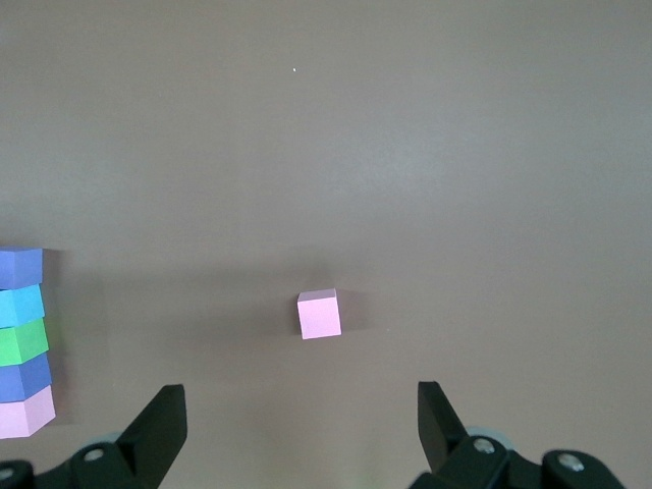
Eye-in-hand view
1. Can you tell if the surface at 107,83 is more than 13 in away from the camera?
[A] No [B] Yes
B
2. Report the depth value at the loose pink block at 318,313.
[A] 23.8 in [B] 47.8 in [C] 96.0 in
A
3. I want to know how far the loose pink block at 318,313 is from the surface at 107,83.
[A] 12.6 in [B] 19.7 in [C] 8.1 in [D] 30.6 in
B
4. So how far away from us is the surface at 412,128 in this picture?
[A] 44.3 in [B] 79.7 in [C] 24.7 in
C
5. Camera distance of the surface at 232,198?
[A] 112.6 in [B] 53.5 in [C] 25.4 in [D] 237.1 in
C
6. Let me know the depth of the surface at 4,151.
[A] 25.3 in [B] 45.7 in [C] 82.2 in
A
